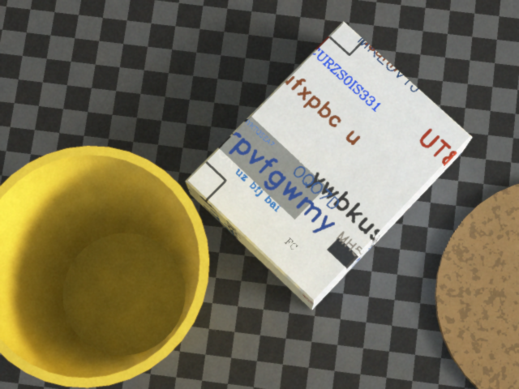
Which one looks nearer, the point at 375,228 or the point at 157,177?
the point at 157,177

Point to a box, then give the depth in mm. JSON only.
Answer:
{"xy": [328, 164], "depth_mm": 443}

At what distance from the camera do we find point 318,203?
1.443 feet

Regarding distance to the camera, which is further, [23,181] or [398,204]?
[398,204]

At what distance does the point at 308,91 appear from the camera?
0.448 meters

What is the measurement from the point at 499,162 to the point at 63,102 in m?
0.179

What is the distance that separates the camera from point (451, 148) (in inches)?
17.44

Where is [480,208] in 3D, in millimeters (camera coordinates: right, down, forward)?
(88, 6, 463)

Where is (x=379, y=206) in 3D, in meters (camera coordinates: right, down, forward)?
(0.045, 0.004, 0.439)

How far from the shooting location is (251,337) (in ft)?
1.507

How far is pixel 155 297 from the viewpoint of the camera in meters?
0.459

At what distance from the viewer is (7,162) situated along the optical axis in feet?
1.556

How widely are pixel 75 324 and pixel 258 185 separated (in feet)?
0.300

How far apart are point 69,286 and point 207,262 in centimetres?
10.7

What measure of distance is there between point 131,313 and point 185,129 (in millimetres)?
78

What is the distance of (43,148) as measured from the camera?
0.475 m

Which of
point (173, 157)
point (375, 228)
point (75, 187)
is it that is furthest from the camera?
point (173, 157)

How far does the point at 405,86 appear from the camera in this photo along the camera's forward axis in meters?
0.448
